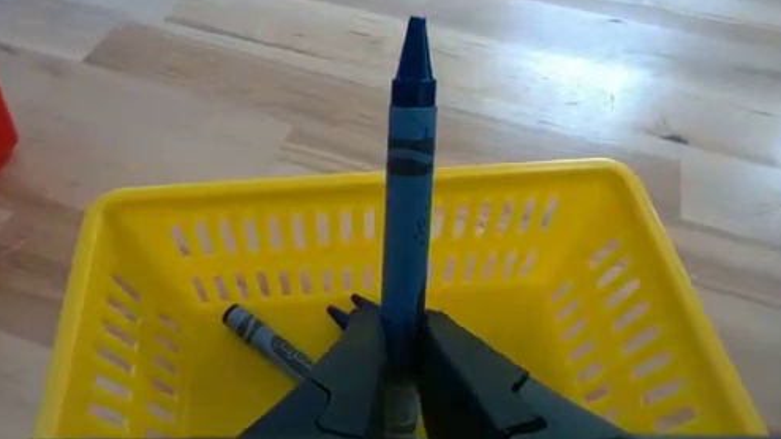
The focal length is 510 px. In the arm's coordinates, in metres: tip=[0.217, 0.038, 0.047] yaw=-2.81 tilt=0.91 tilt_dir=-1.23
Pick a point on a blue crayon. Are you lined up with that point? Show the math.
Blue crayon: pixel (405, 198)
Going straight down, the gripper lands at: (409, 333)
Gap right in the image ≈ -0.002 m
Gap up in the image ≈ 0.015 m
Image right, in the arm's axes = (cos(yaw), sin(yaw)) = (cos(-2.81), sin(-2.81)) = (-0.946, -0.326)
Image up, in the arm's axes = (-sin(yaw), cos(yaw)) = (0.326, -0.946)
Move = gap right × image right + gap up × image up = -0.002 × (-0.946, -0.326) + 0.015 × (0.326, -0.946) = (0.007, -0.014) m
Target = tip + move = (0.217, 0.038) + (0.007, -0.014) = (0.224, 0.024) m
Length of the move = √(0.007² + (-0.014)²) = 0.016 m
Lined up (within 0.02 m)? 0.016 < 0.02, so yes
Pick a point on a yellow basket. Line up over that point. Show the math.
Yellow basket: pixel (587, 247)
Going straight down, the gripper lands at: (409, 333)
Gap right in the image ≈ 0.060 m
Gap up in the image ≈ 0.042 m
Image right, in the arm's axes = (cos(yaw), sin(yaw)) = (cos(-2.81), sin(-2.81)) = (-0.946, -0.326)
Image up, in the arm's axes = (-sin(yaw), cos(yaw)) = (0.326, -0.946)
Move = gap right × image right + gap up × image up = 0.060 × (-0.946, -0.326) + 0.042 × (0.326, -0.946) = (-0.043, -0.059) m
Target = tip + move = (0.217, 0.038) + (-0.043, -0.059) = (0.174, -0.021) m
Length of the move = √((-0.043)² + (-0.059)²) = 0.073 m
Lined up to begin with (within 0.02 m)? 0.073 ≥ 0.02, so no
